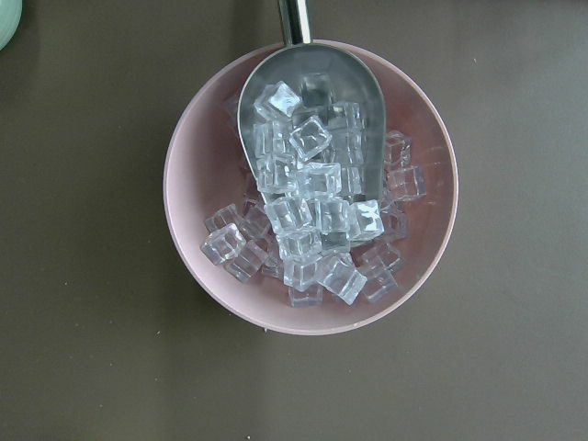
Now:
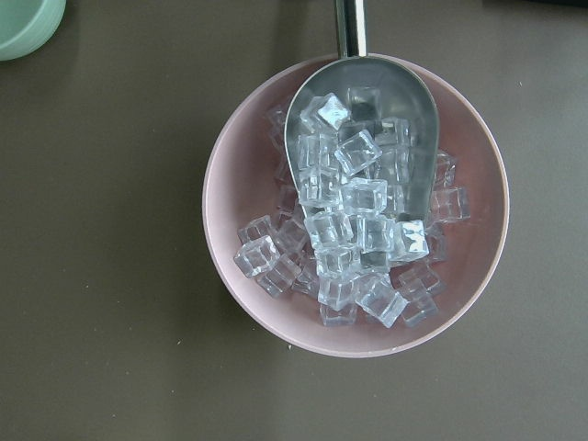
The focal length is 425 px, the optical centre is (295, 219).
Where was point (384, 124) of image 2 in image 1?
[335, 109]
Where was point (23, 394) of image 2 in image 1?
[11, 391]
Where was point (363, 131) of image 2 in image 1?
[313, 117]
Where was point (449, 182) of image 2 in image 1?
[406, 161]
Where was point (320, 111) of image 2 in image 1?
[271, 99]
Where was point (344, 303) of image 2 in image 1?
[308, 284]
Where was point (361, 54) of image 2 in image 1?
[305, 41]
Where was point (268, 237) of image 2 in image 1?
[233, 225]
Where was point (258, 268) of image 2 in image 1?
[225, 256]
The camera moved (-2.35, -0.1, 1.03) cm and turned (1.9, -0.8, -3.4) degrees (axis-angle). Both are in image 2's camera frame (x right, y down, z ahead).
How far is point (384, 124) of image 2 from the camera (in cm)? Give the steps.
Match in image 1: (335, 109)
Lens distortion: small
With the camera's turn undone = (335, 109) rotated by (-1.9, 0.8, 3.4) degrees = (347, 126)
Disparity in x = 347 - 384 = -37 px
Pixels from centre = 347 - 295 = 52 px
Depth = (focal length * move right - pixels from centre * move ahead) / disparity = (425 * (-2.35) - 52 * 1.03) / (-37) = (-998.75 - 53.56) / (-37) = -1052.31 / (-37) = 28.4 cm
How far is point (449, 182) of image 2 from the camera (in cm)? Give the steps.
Match in image 1: (406, 161)
Lens distortion: small
With the camera's turn undone = (406, 161) rotated by (-1.9, 0.8, 3.4) degrees = (415, 182)
Disparity in x = 415 - 449 = -34 px
Pixels from centre = 415 - 295 = 120 px
Depth = (focal length * move right - pixels from centre * move ahead) / disparity = (425 * (-2.35) - 120 * 1.03) / (-34) = (-998.75 - 123.6) / (-34) = -1122.35 / (-34) = 33.0 cm
